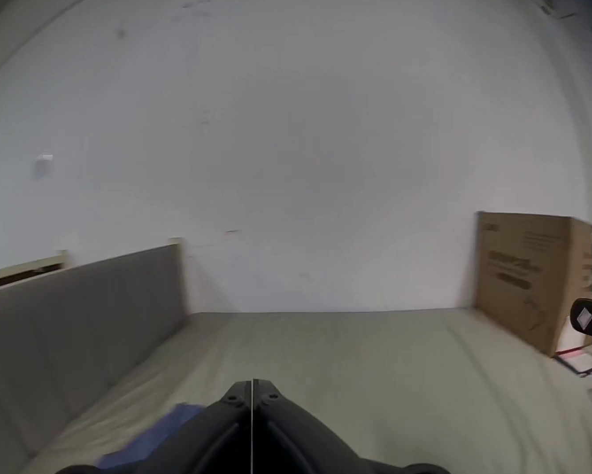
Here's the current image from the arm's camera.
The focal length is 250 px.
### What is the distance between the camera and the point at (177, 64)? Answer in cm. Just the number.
107.7

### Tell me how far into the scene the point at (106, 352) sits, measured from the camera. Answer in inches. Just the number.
19.6

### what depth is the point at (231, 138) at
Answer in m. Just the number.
1.113

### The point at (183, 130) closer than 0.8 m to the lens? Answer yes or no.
no

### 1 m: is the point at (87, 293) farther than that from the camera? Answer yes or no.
no

